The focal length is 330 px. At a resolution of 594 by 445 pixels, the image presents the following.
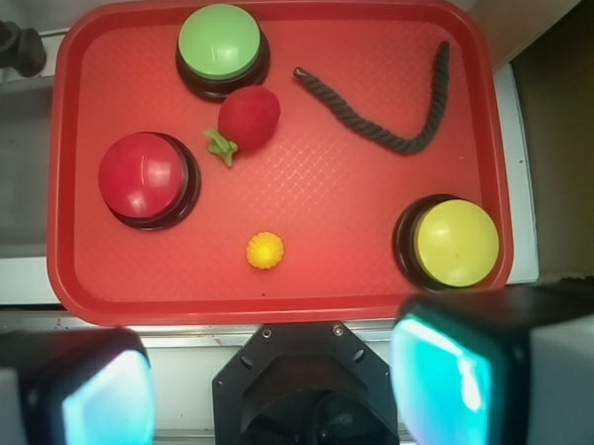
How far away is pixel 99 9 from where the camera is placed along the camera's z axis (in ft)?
0.936

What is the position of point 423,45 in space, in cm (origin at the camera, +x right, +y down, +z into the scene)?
(12.5, -17.4, 32.1)

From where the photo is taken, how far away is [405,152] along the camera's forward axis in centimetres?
30.0

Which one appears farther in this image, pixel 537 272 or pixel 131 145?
pixel 537 272

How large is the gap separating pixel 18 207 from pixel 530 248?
1.607 ft

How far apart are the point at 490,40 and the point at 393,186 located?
0.562 ft

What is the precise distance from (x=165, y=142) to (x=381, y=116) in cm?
19.6

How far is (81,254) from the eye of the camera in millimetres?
280

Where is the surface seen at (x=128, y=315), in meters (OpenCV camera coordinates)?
(-0.145, 0.080, 0.268)

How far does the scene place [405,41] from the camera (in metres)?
0.319

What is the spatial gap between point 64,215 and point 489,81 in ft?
1.350

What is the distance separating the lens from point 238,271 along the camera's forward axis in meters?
0.289

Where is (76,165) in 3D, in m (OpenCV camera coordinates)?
(-0.205, -0.054, 0.286)

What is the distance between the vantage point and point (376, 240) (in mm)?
300

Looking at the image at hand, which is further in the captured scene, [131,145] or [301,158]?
[301,158]

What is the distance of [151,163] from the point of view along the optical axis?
0.250 m

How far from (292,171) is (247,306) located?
127mm

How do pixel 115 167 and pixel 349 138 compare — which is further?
pixel 349 138

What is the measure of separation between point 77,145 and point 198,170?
121mm

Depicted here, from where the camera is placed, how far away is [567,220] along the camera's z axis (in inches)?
11.11

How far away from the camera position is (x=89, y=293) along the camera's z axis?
0.276m
